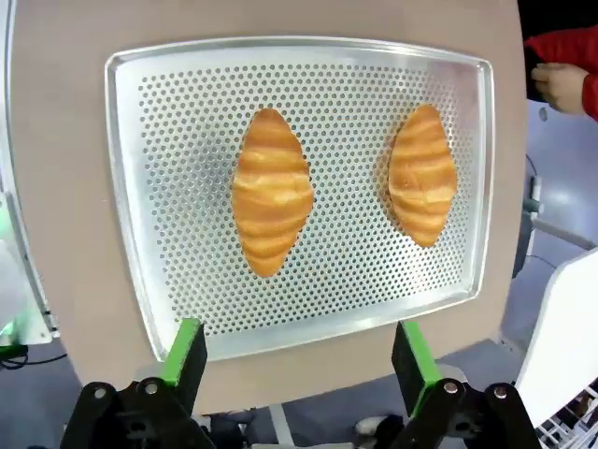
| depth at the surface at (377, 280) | 36.9 cm |
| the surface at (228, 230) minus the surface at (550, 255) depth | -146.0 cm |
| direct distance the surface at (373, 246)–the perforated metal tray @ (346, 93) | 16.0 cm |
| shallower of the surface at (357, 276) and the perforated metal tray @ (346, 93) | the perforated metal tray @ (346, 93) |
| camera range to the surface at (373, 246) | 35.5 cm |
